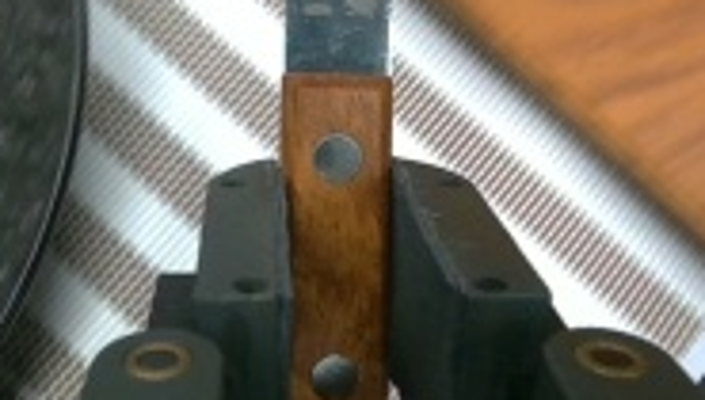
Checking: how far is the table knife at (337,97) from my camera right now? Report lengths in centimeters. Round it. It's about 9 cm away.
Find the real distance, not the image one, between the surface at (241,348) and the table knife at (337,97). Report lengths in centimeters. Round it. Roughly 3 cm.
Which is farther out, the surface at (356,272) or the surface at (241,348)? The surface at (356,272) is the farther one.
